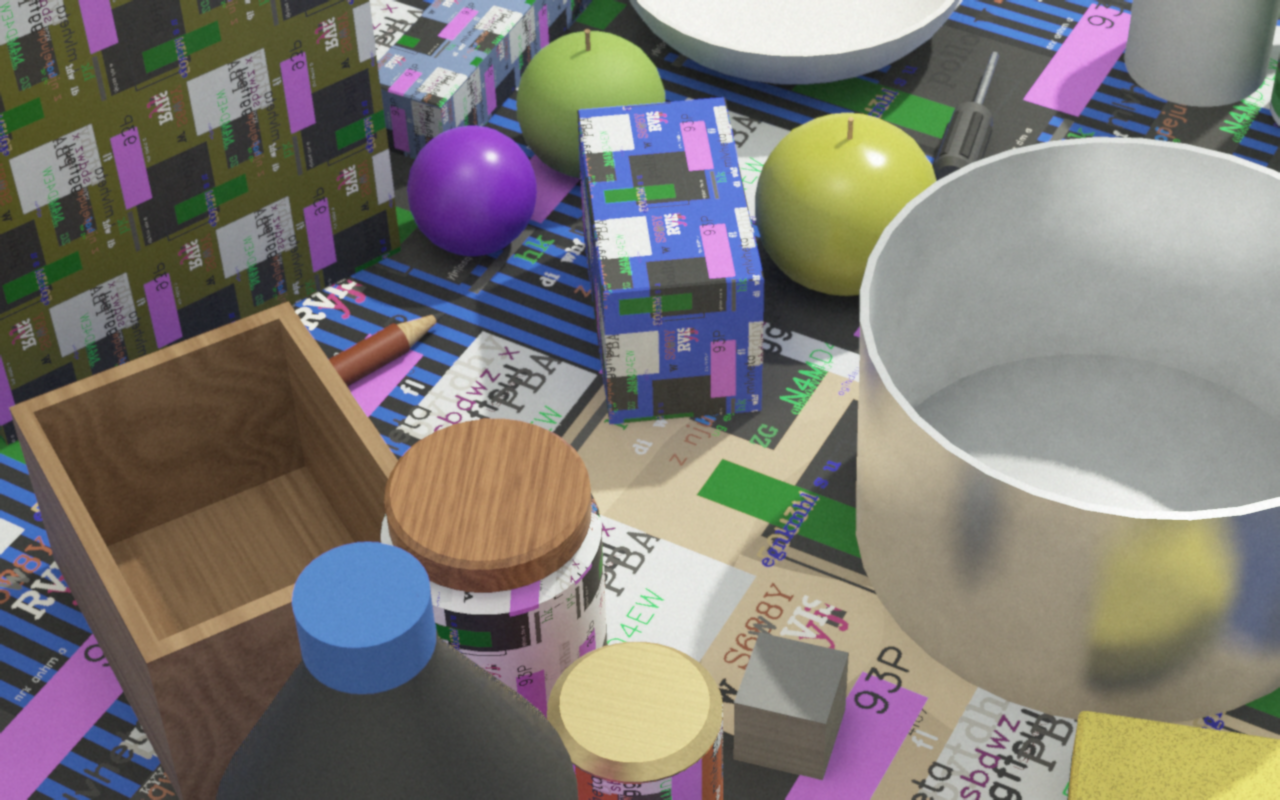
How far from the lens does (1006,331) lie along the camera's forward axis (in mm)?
992

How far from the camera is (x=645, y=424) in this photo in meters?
0.99

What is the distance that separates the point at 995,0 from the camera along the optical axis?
3.918 ft

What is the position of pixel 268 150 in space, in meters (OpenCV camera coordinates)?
(-0.153, -0.102, 0.987)

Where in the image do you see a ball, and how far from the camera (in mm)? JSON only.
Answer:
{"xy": [472, 190], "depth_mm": 1027}

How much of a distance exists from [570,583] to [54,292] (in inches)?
12.07

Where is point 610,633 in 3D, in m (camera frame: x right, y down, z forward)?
(-0.011, 0.089, 0.912)

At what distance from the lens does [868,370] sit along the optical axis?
85.7 centimetres

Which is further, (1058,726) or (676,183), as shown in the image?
(676,183)

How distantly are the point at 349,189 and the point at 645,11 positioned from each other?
0.18 meters

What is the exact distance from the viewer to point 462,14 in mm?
1133

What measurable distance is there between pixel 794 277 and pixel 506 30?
0.661 feet

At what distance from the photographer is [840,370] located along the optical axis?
1010mm

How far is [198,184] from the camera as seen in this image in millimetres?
974

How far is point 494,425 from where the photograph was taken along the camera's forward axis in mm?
784

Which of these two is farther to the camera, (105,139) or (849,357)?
(849,357)

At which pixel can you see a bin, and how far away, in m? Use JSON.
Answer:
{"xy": [203, 520], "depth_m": 0.954}

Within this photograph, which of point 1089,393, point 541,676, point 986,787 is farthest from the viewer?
point 1089,393

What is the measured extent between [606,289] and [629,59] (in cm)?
17.2
